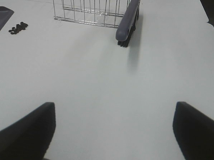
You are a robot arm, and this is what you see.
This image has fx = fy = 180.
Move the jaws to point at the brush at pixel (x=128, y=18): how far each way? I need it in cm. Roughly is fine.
The offset is 4 cm right and 3 cm up.
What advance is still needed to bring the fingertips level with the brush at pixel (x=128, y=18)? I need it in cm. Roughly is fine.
37 cm.
